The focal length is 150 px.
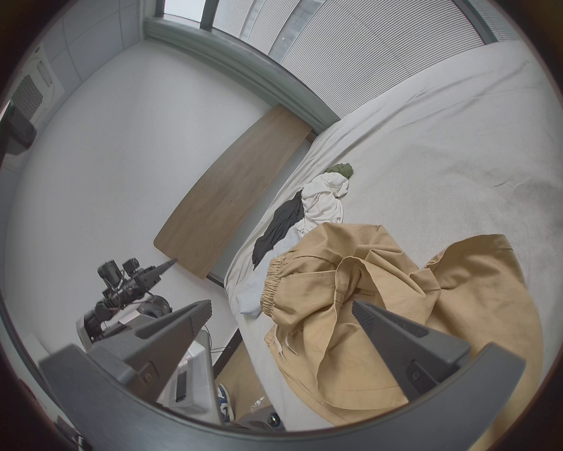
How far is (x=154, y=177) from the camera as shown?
2.618 feet

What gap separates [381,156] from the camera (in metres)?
0.357

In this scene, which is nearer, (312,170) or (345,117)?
(312,170)

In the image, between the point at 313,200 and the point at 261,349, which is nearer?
the point at 261,349

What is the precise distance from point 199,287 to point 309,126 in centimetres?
158.1

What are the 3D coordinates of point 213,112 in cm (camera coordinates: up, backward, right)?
(90.7, -97.4, -54.4)

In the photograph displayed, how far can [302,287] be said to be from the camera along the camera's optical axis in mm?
200

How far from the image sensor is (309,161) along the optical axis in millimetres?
924

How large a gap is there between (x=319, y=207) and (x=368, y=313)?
1.169 feet

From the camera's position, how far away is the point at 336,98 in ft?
3.144

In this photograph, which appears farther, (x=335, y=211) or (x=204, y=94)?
(x=204, y=94)

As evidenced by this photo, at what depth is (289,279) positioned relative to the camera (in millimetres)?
218

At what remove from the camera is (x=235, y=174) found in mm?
965

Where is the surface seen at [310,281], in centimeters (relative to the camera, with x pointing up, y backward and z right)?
(-7.5, -19.8, 4.1)

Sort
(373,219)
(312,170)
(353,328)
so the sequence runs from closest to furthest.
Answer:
(353,328) < (373,219) < (312,170)

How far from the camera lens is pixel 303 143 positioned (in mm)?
1293

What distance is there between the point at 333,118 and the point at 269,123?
0.528 metres

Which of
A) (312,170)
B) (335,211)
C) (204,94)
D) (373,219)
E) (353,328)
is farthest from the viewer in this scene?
(204,94)

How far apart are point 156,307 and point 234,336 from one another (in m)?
0.970

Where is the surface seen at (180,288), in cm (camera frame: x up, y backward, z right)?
(-41.5, -85.8, -67.4)

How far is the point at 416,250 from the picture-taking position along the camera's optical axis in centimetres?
17.2

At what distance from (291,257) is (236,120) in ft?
4.192

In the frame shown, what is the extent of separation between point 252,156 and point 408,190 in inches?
39.30
